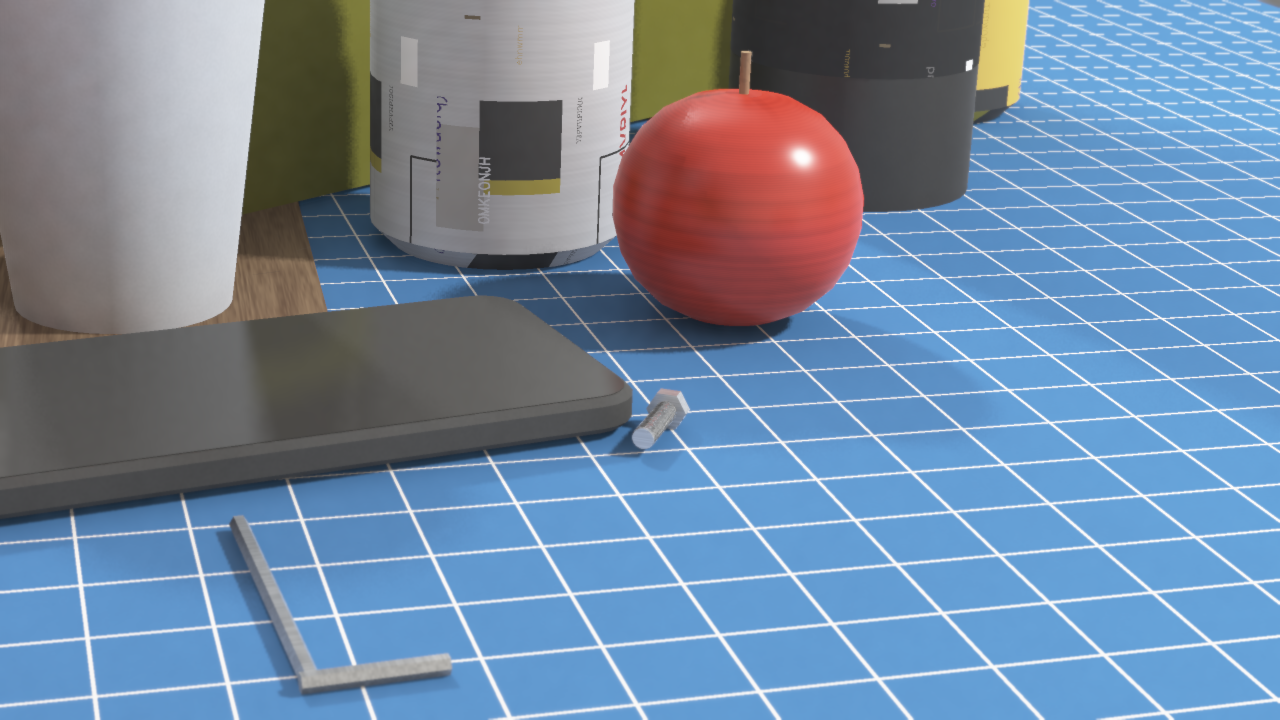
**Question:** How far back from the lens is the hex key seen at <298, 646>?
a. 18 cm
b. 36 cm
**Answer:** b

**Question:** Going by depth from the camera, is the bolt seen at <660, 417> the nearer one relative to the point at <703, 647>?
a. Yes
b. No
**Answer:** b

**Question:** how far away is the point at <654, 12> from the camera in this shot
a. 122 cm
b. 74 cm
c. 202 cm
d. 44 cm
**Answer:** b

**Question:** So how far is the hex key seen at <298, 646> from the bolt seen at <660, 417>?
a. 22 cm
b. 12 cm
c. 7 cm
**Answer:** b

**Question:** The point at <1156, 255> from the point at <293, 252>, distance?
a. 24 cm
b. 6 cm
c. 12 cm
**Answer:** a

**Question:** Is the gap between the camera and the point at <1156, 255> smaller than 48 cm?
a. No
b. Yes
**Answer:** a

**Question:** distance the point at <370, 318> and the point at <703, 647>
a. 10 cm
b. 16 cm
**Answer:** b

